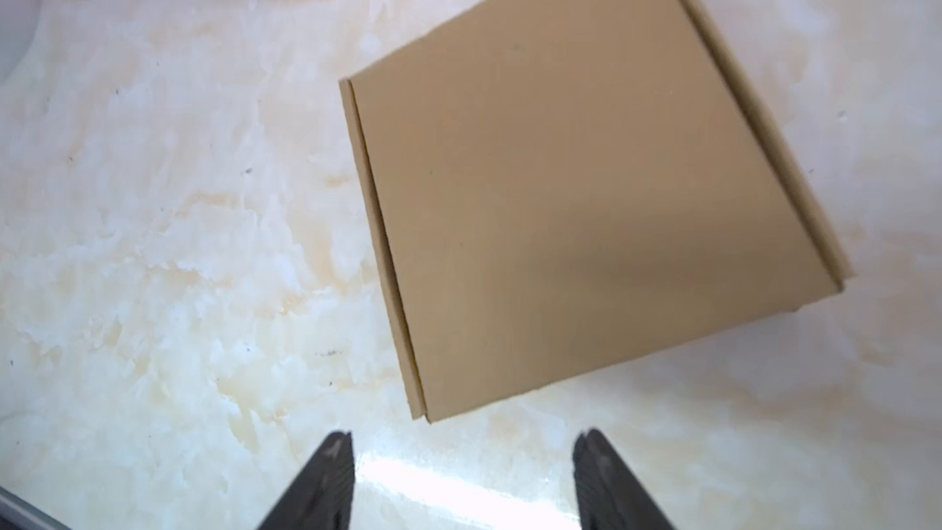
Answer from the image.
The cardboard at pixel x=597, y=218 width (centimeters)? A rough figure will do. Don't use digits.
sixteen centimetres

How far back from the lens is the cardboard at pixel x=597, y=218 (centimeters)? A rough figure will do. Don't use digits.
sixteen centimetres

